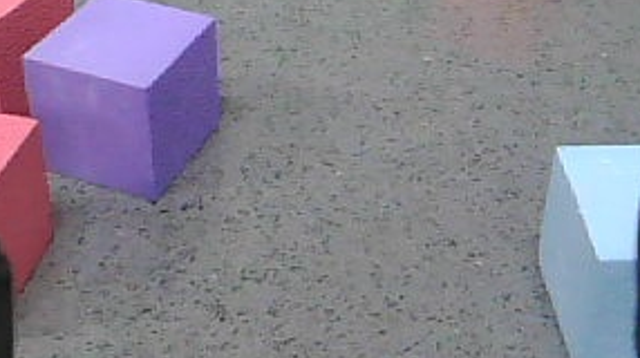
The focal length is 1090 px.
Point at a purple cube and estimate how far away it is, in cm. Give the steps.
Pixel: (126, 92)
Opposite edges: (99, 185), (145, 1)
Size in the image = sqrt((145 - 99)^2 + (185 - 1)^2) = 190 px
Physical size: about 8.3 cm
Depth = focal length * physical size / size in the image = 1090 * 8.3 / 190 = 47.6 cm
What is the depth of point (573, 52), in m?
0.576
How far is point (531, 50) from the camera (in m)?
0.577
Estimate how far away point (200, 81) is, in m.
0.484
